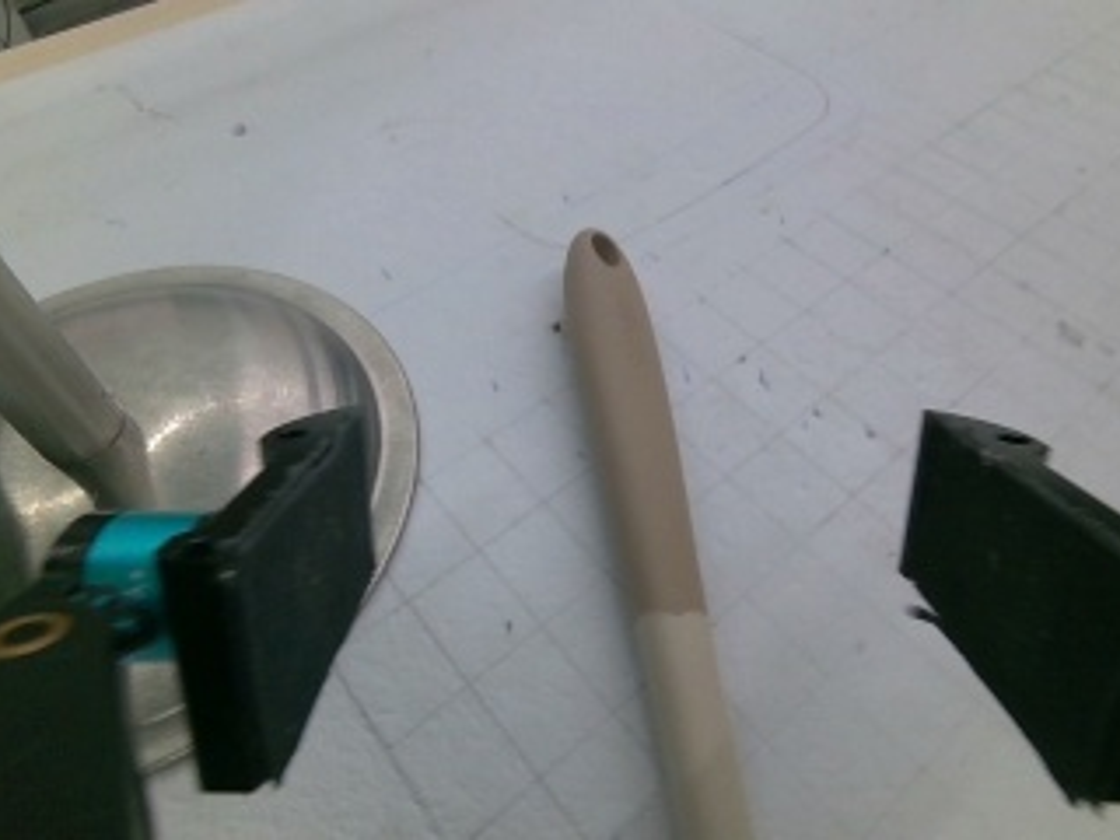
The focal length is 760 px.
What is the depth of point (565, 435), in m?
0.196
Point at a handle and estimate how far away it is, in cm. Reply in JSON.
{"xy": [645, 526], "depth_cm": 17.2}
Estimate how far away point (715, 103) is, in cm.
29.3
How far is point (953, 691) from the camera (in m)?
0.157
